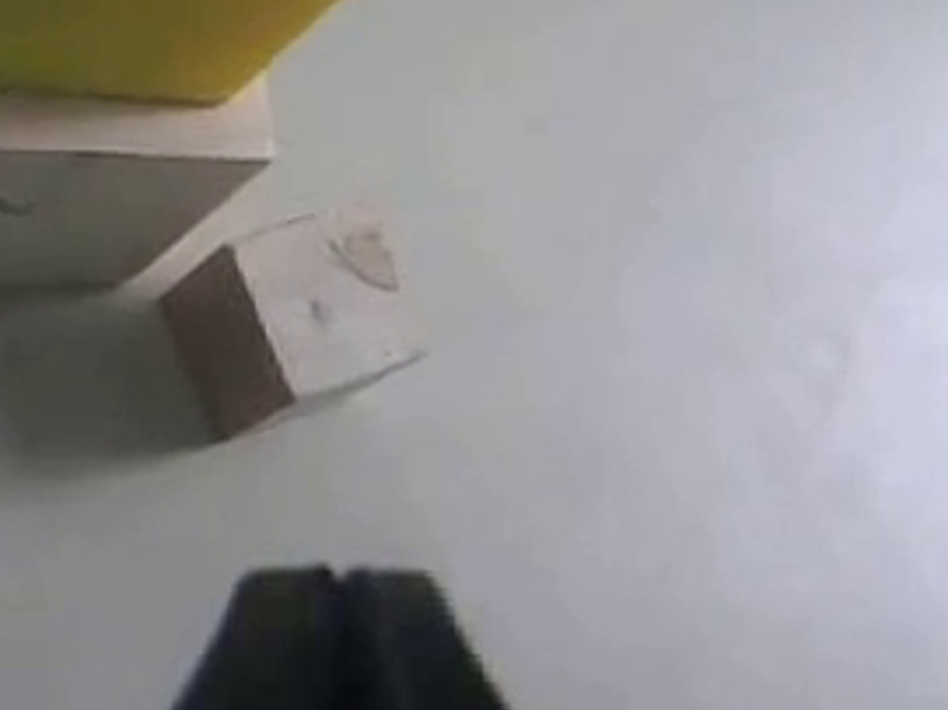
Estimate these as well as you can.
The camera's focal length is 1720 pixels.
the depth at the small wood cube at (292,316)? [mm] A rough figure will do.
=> Close to 382 mm.
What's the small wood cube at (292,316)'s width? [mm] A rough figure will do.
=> Maybe 55 mm.
